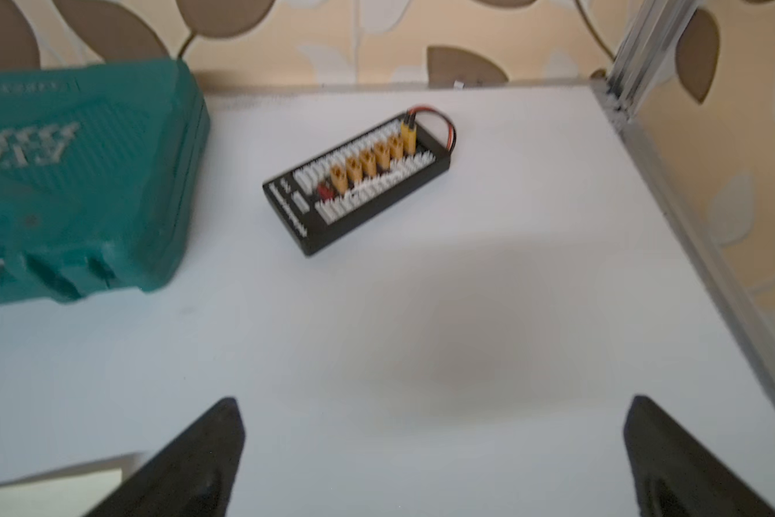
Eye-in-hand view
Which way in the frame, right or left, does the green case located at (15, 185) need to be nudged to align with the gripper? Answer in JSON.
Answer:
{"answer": "right"}
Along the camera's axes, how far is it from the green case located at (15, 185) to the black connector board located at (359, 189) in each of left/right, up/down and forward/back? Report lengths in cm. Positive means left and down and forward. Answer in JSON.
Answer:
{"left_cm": -20.0, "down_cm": 0.0, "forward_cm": 6.2}
